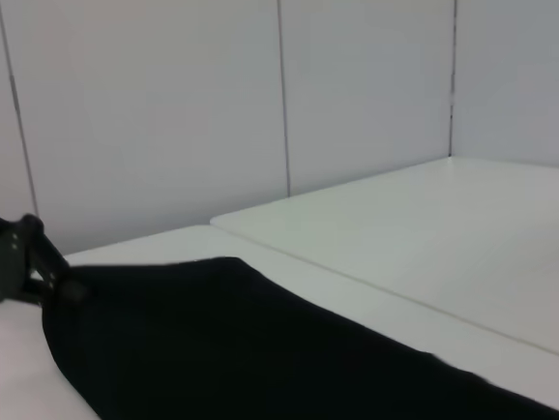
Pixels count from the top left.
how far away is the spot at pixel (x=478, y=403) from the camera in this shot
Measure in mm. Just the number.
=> 371
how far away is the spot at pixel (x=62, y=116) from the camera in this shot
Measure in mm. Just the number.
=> 775
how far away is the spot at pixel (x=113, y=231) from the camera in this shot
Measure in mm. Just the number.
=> 843
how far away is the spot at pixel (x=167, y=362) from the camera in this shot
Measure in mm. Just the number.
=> 442
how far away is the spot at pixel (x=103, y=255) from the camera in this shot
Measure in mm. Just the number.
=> 743
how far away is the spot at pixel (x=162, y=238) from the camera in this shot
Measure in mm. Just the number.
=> 797
